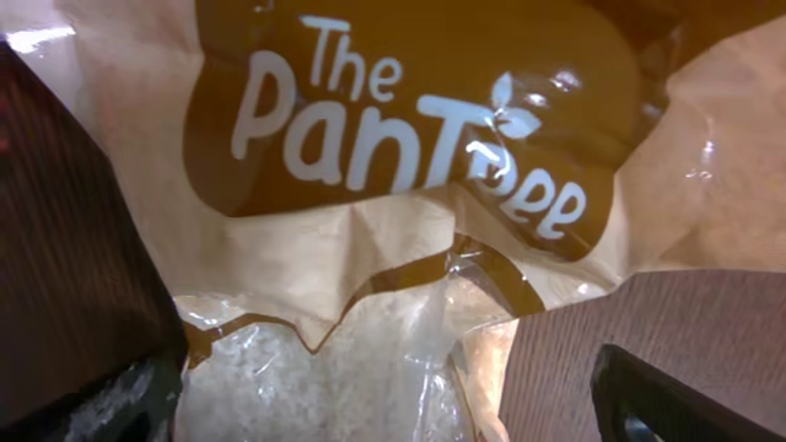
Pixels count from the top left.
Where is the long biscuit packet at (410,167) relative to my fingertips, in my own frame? Right: 0.3 centimetres / up: 5.6 centimetres / back: 2.2 centimetres
